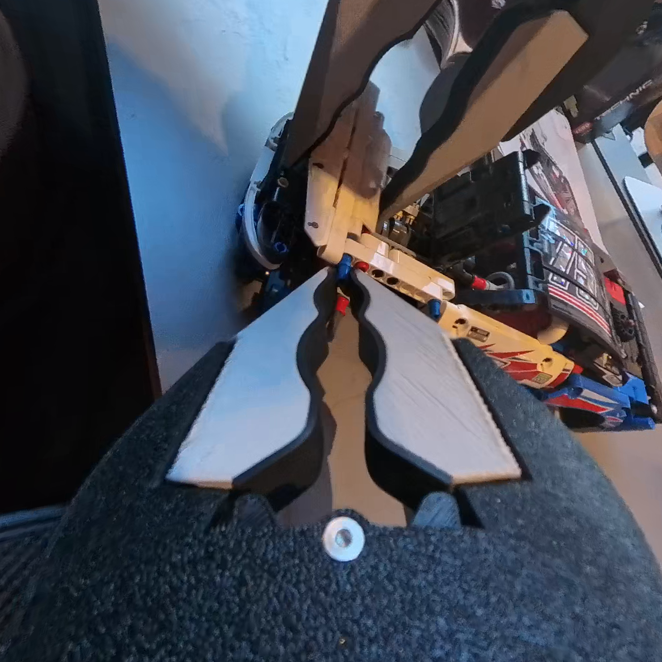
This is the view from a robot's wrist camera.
What's the distance to the small blue pin at (343, 265) from the camera position?
A. 0.068 m B. 0.032 m C. 0.142 m D. 0.300 m
C
Report the point-to-point distance between pixel (651, 306) and the small blue pin at (343, 265).
A. 0.444 m B. 0.232 m
A
What's the distance to the white beam at (396, 279) from the camera position?
A. 0.153 m B. 0.291 m
A
Which of pixel (437, 464) and pixel (44, 538) is the camera farther from?
A. pixel (437, 464) B. pixel (44, 538)
B
How far into the scene is pixel (651, 306), counting from the camera?
A. 0.255 m B. 0.396 m
B
what is distance of pixel (512, 299) to the camera
A. 0.162 m B. 0.443 m C. 0.268 m
A
